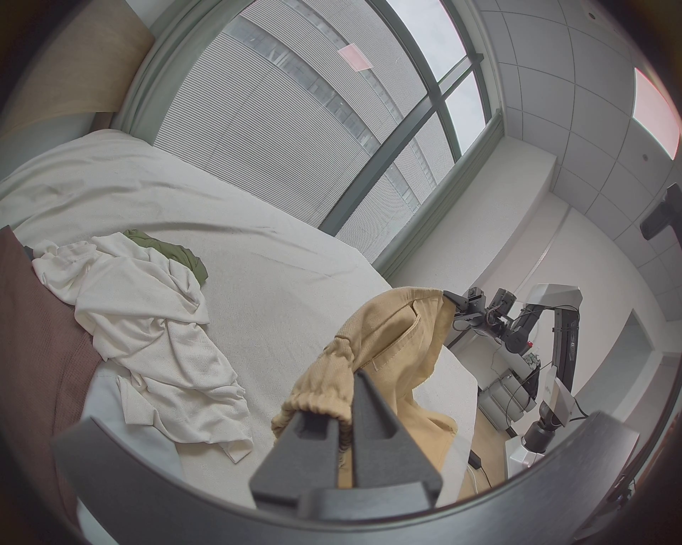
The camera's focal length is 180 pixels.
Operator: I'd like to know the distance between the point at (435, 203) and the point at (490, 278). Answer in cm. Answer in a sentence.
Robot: The segment joining the point at (435, 203) and the point at (490, 278) has a length of 140 cm.
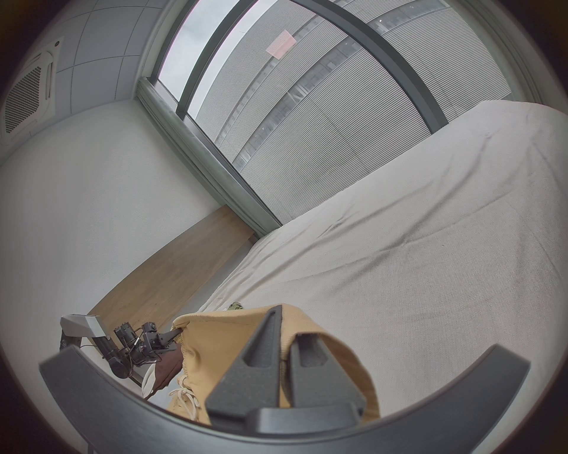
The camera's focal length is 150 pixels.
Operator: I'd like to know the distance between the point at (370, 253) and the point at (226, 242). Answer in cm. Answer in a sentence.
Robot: The segment joining the point at (370, 253) and the point at (226, 242) has a length of 115 cm.
